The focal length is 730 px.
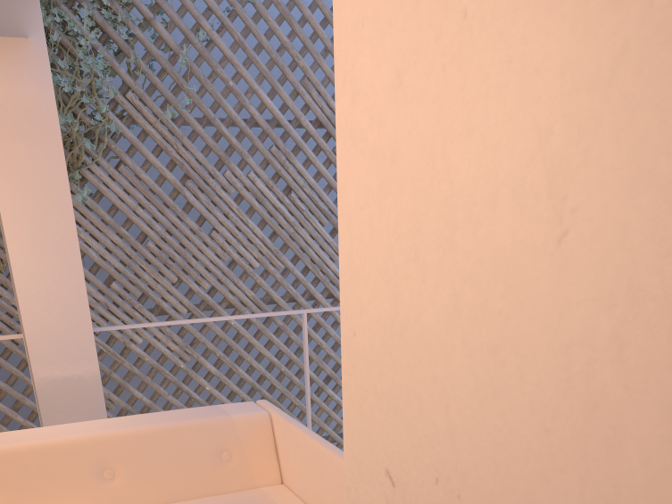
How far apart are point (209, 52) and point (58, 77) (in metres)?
0.77

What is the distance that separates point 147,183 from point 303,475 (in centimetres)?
228

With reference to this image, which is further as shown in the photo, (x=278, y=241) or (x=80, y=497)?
(x=278, y=241)

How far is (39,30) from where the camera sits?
68.4 inches

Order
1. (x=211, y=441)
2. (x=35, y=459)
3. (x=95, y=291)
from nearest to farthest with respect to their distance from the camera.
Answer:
1. (x=35, y=459)
2. (x=211, y=441)
3. (x=95, y=291)

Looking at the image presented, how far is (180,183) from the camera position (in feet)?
11.6

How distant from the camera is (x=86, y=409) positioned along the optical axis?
1770mm

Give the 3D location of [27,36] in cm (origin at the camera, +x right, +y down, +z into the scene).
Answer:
(-62, -39, 173)

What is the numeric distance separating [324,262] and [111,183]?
1.08m

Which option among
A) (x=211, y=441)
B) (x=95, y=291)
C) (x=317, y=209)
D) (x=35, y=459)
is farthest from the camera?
(x=317, y=209)

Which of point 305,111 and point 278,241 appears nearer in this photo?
point 305,111

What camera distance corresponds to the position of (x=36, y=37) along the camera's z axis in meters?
1.74

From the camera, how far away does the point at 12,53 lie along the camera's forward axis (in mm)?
1717

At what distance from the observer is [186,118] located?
3.55 m

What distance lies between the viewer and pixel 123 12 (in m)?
3.41

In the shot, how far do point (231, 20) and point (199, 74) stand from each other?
29cm

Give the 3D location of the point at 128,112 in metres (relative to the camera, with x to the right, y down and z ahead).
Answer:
(-0.85, -0.52, 3.43)

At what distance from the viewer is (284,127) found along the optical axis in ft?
12.4

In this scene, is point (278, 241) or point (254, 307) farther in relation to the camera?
point (278, 241)

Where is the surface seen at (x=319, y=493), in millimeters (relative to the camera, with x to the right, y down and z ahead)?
(-35, 438, 1348)

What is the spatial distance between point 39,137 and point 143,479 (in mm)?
754

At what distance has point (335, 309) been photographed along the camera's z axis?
2135 millimetres

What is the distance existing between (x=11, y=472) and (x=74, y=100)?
2.13 m
